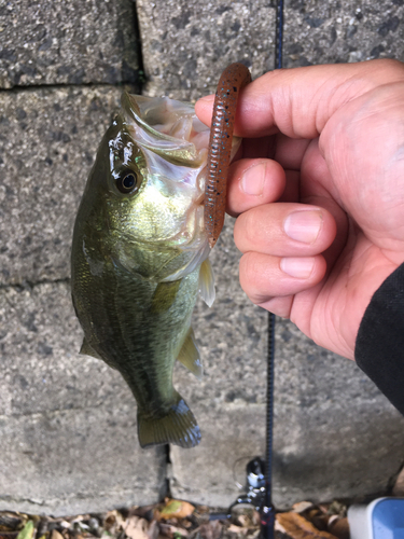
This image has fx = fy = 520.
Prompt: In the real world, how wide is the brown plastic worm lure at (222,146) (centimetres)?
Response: 0.8

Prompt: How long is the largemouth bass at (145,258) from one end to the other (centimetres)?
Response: 14.6

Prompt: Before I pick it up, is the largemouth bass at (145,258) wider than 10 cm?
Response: nope

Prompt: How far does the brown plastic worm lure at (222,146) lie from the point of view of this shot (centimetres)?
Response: 19.1

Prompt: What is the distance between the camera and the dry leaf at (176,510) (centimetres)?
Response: 42.1

